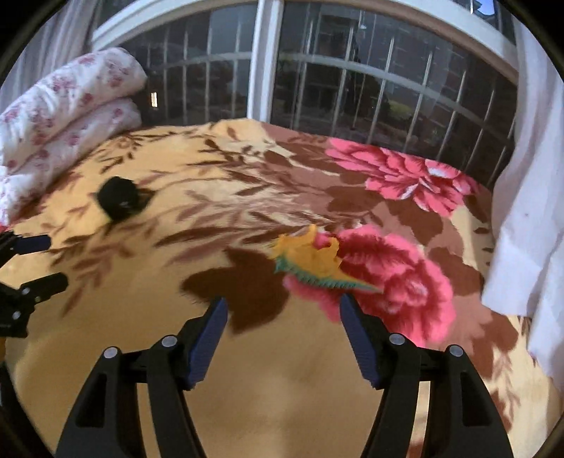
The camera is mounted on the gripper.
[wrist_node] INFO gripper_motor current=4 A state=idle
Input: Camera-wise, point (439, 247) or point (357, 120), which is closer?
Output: point (439, 247)
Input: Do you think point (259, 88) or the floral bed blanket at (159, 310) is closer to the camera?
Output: floral bed blanket at (159, 310)
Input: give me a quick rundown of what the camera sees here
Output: A bed with a tan blanket printed with brown leaves and pink flowers, sitting in front of a large window with bars. A small yellow and green object and a dark lump are on the blanket, with patterned pillows on the left and pale curtains at the sides. Black gripper fingers show along the bottom, and another black gripper-like part is at the left edge.
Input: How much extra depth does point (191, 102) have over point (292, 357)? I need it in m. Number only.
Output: 0.452
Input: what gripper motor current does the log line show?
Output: The log shows a gripper motor current of 4 A.
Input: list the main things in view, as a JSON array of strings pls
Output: ["floral blanket", "patterned pillows", "window with bars", "pale curtains", "yellow and green object", "dark lump", "black gripper fingers"]
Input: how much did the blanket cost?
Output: Can't tell from the photo.
